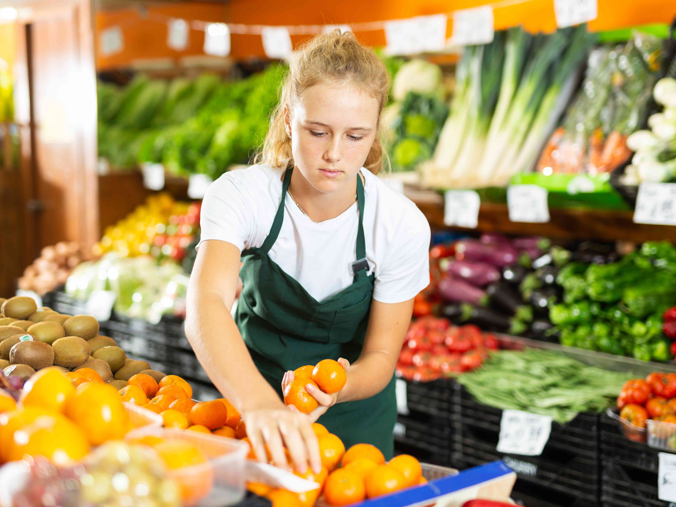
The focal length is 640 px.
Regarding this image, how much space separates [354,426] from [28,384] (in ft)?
3.87

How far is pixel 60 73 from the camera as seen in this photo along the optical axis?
4562 millimetres

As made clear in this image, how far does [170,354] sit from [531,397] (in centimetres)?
207

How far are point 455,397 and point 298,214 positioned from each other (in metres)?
1.19

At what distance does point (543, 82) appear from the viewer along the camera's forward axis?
10.7ft

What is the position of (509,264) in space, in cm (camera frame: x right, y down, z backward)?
(87, 5, -322)

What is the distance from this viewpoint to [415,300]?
11.2ft

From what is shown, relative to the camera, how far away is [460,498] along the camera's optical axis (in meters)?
1.10

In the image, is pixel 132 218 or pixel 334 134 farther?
pixel 132 218

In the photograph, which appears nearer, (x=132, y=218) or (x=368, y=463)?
(x=368, y=463)

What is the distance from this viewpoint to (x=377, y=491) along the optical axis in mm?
1086

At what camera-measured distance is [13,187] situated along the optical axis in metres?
4.95

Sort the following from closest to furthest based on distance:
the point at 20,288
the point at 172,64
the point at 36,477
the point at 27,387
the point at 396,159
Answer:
the point at 36,477, the point at 27,387, the point at 396,159, the point at 20,288, the point at 172,64

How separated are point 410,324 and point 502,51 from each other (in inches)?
61.3

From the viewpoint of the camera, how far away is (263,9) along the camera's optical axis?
16.6 feet

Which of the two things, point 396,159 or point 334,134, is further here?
point 396,159

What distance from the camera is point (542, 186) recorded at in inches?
107

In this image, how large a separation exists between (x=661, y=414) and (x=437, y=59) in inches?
99.2

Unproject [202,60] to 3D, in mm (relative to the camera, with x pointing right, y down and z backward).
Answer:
(-1092, -1558, -5139)

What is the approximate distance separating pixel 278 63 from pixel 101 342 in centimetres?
330

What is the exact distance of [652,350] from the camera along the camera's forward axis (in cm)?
255

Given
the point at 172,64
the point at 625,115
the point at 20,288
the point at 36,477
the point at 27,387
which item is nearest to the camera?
the point at 36,477

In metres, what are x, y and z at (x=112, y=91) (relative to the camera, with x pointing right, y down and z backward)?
(-1.84, -1.32, -5.21)
